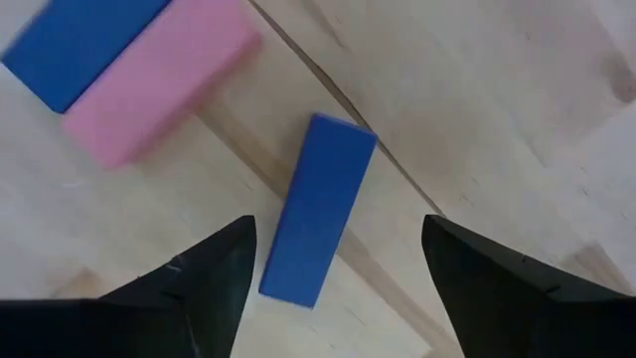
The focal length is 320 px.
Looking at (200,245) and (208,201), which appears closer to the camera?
(200,245)

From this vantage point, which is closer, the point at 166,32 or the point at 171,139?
the point at 166,32

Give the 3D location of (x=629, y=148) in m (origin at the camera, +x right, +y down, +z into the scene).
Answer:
(0.125, -0.011, 0.127)

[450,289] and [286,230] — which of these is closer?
[450,289]

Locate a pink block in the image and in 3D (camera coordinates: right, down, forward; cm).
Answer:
[159,89], at (-5.3, -3.0, 11.0)

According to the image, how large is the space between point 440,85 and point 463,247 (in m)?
0.066

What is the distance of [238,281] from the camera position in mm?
87

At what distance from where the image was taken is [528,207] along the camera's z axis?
135 millimetres

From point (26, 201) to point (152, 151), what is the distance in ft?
0.202

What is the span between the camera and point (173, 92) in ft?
0.361

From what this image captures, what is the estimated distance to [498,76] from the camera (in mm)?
120

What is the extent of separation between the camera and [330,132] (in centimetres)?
11.3

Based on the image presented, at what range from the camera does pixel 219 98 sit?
124mm

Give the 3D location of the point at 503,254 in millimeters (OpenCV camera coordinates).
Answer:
(45, 18, 77)

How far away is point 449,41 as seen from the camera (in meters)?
0.117

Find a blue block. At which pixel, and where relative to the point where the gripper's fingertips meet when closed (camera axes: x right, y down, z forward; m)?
(318, 208), offset (-0.010, -0.007, 0.012)

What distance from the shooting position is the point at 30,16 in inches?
4.57

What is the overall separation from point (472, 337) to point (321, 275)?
0.061m

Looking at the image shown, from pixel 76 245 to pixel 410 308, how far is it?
0.505 feet
